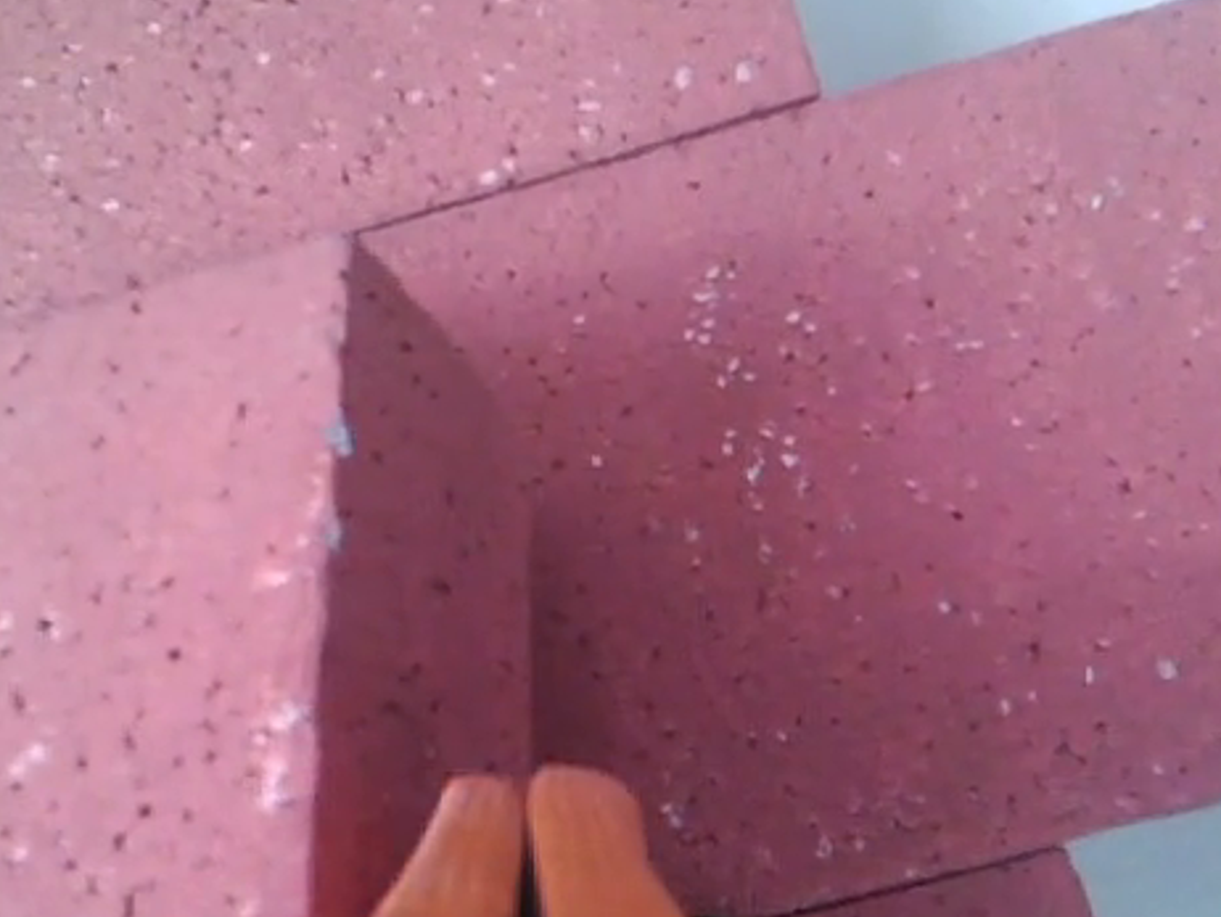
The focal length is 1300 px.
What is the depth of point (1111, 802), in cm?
18.8
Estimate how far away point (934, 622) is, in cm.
19.4
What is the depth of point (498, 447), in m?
0.173
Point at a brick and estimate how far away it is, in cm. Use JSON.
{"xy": [950, 403], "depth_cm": 19.9}
